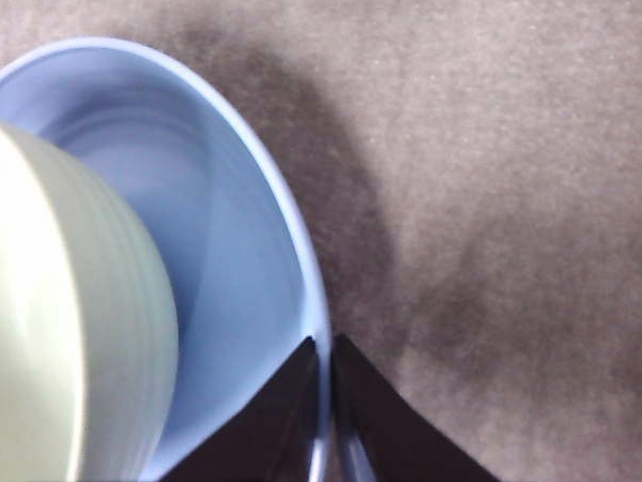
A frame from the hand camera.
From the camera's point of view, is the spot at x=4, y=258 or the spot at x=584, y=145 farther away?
spot at x=4, y=258
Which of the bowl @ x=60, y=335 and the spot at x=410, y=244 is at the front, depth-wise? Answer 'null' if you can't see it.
spot at x=410, y=244
